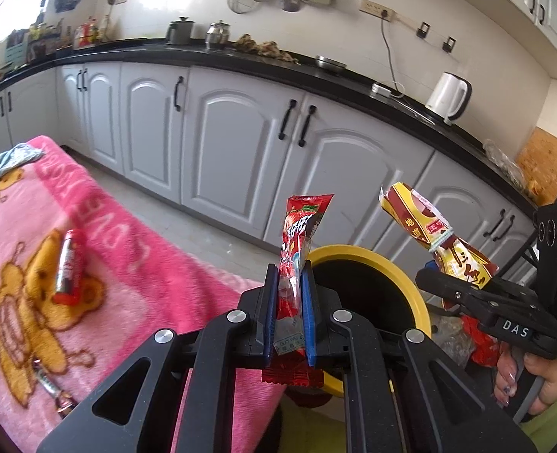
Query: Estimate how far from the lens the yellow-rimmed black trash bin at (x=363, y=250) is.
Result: Close to 42.2cm.
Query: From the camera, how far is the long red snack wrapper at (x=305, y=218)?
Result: Looks like 12.2cm.
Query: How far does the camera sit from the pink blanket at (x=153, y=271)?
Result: The pink blanket at (x=153, y=271) sits about 23.8cm away.
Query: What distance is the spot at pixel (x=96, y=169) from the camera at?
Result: Roughly 110.5cm from the viewpoint.
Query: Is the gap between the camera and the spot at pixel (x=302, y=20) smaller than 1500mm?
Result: yes
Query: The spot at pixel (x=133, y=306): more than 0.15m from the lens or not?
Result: yes
